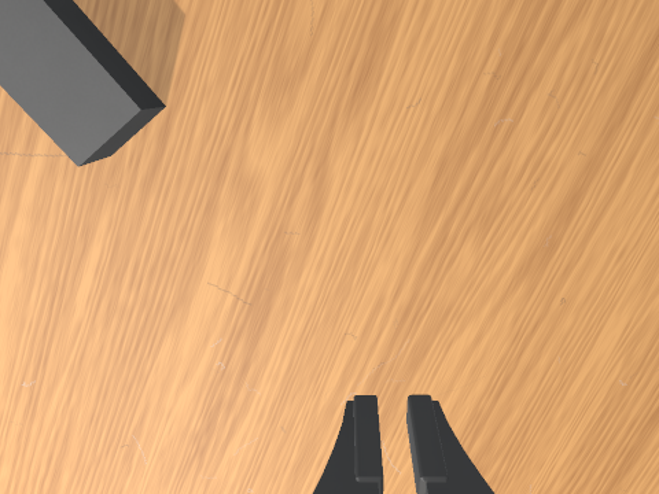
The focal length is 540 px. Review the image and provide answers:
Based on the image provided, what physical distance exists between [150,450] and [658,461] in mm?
231

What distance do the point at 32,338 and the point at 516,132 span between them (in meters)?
0.21

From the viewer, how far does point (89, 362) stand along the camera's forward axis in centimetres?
22.8

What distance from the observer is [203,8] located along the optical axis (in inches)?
7.43

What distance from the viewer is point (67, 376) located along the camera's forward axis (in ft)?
0.76

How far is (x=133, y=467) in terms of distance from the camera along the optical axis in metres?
0.24

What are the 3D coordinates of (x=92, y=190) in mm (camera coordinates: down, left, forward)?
(-22, 91, 207)

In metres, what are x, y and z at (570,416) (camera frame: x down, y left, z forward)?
(0.075, -0.107, 0.238)

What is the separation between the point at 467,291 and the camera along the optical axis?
0.22m

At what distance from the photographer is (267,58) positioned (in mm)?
193

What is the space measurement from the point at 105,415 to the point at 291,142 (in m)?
0.14

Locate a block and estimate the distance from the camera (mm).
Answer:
(55, 70), 168 mm

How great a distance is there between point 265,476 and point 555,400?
0.13m

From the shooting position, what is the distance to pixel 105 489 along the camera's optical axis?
0.25 meters

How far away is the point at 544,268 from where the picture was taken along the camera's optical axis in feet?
0.71
